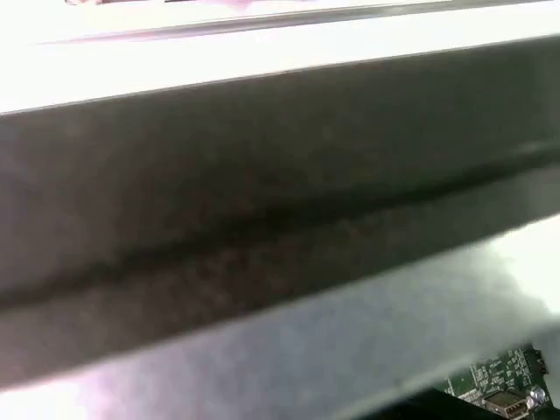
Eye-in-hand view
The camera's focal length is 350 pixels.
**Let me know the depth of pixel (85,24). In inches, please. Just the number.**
7.4

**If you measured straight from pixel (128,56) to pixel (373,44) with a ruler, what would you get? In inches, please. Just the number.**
5.9

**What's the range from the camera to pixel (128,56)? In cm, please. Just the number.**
18.9

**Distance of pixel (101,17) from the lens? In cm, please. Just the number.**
19.1

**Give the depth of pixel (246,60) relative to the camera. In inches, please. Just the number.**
8.0

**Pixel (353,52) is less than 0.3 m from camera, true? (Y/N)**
Y

